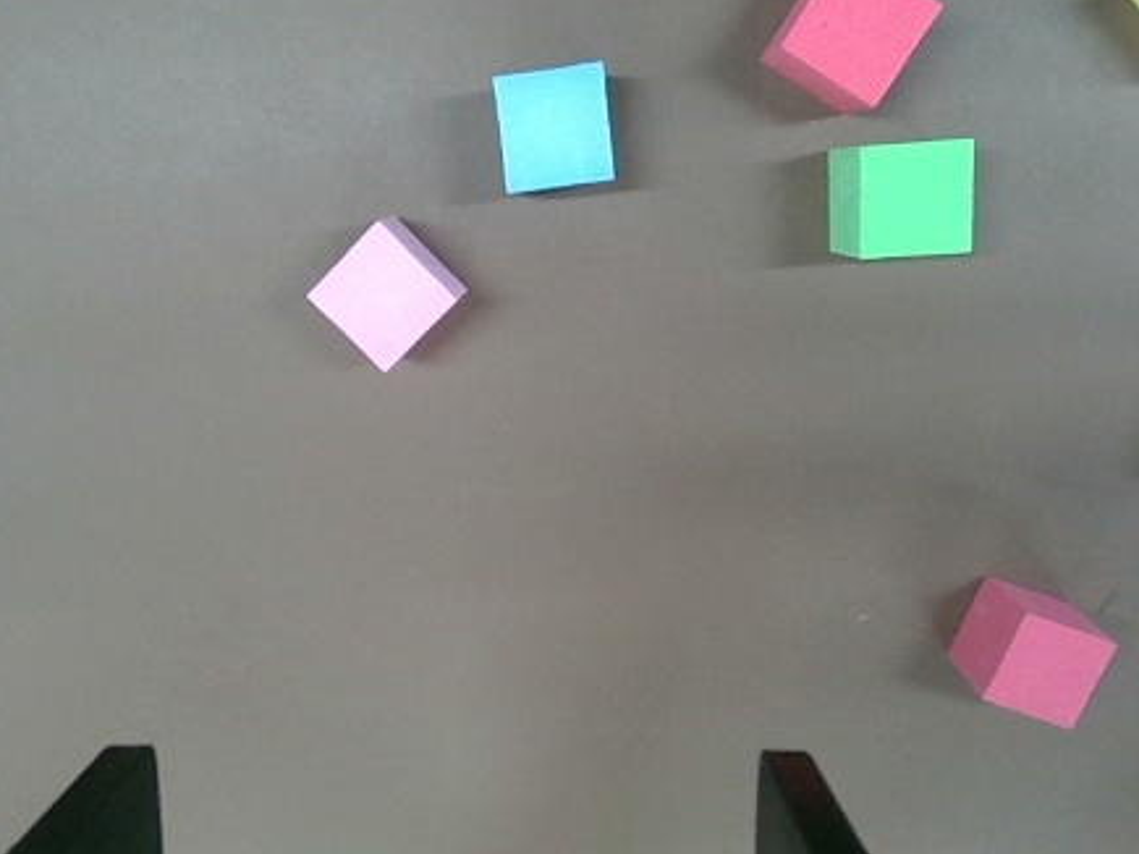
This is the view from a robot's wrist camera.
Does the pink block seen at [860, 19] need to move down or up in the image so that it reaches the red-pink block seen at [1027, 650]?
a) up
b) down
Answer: b
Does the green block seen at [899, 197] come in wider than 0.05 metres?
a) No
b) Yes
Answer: b
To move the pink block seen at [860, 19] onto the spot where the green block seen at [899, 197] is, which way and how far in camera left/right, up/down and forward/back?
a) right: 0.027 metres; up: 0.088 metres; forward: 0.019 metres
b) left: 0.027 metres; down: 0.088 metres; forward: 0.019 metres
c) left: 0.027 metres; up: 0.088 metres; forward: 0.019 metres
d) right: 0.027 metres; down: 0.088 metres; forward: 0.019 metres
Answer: d
